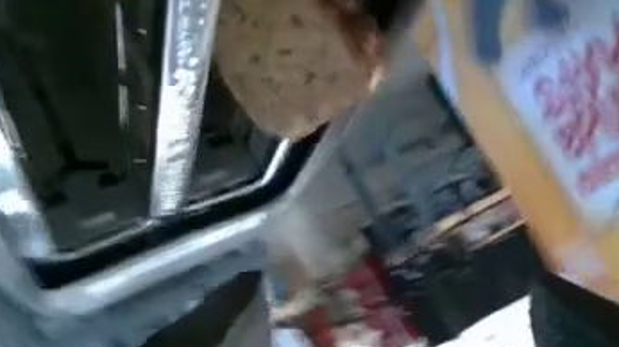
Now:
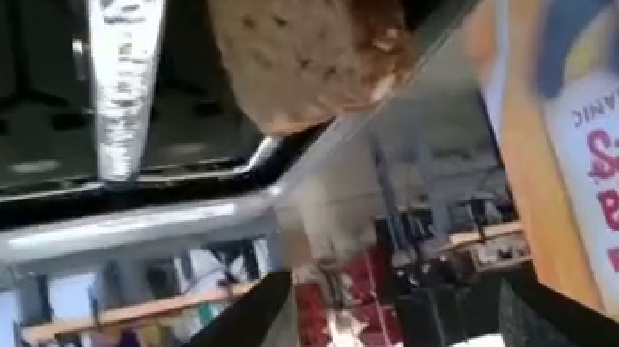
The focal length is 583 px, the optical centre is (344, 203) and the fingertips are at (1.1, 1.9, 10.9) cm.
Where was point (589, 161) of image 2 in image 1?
[541, 105]
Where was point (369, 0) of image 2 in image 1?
[354, 19]
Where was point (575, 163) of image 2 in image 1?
[530, 111]
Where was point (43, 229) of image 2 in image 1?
[114, 270]
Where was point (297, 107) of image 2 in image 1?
[311, 109]
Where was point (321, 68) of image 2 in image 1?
[326, 75]
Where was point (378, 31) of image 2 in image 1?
[364, 37]
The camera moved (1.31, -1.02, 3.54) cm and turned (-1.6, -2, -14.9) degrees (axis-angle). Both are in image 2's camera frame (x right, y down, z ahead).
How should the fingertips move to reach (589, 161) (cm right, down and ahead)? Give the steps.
Same point in image 1: (541, 105)
Lens distortion: small, but there's too little parallax to triangulate reliably
Estimated depth: about 24.1 cm
Right of the camera = (x - centre x) * depth / focal length = (589 - 344) * 24.1 / 583 = 10.1 cm
Down from the camera = (y - centre y) * depth / focal length = (161 - 203) * 24.1 / 583 = -1.7 cm
Offset = (right, down, depth) - fingertips = (10.1, -1.7, 24.1) - (1.1, 1.9, 10.9) = (9.0, -3.6, 13.2) cm
Between the fingers? no
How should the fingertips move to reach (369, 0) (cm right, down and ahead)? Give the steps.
Same point in image 1: (354, 19)
Lens distortion: small
Without the rotation = (354, 19) rotated by (1.6, 2, 14.9) degrees = (424, 12)
Disparity in x = 424 - 369 = 55 px
Pixels from centre = 424 - 344 = 80 px
Depth = (focal length * move right - pixels from centre * move ahead) / disparity = (583 * 1.31 - 80 * 3.54) / 55 = (763.73 - 283.2) / 55 = 480.53 / 55 = 8.7 cm
Right of the camera = (x - centre x) * depth / focal length = (369 - 344) * 8.7 / 583 = 0.4 cm
Down from the camera = (y - centre y) * depth / focal length = (0 - 203) * 8.7 / 583 = -3.0 cm
Offset = (right, down, depth) - fingertips = (0.4, -3.0, 8.7) - (1.1, 1.9, 10.9) = (-0.7, -4.9, -2.2) cm
Between the fingers? no
